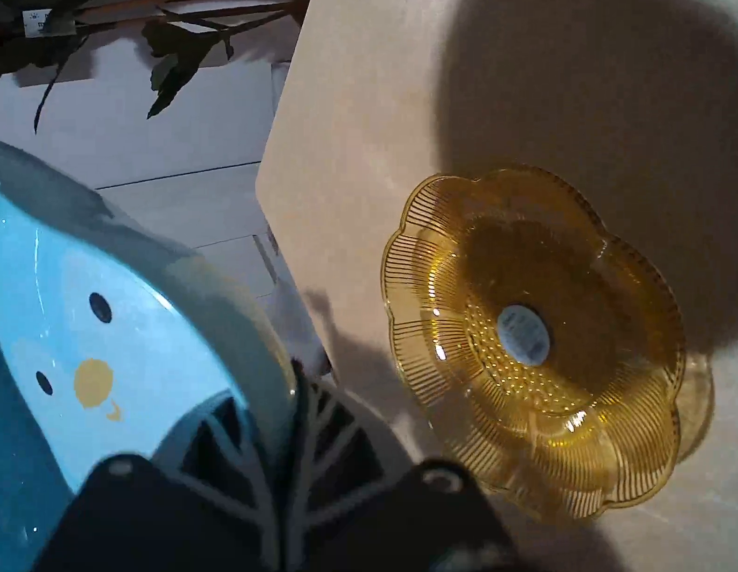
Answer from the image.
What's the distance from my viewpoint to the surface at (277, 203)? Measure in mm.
570 mm

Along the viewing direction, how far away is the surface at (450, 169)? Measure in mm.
318 mm

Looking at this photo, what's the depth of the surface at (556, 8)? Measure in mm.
222 mm

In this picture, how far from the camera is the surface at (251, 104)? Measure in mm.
1986 mm

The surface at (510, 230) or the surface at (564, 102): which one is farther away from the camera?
The surface at (510, 230)

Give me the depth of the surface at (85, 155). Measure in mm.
1734 mm

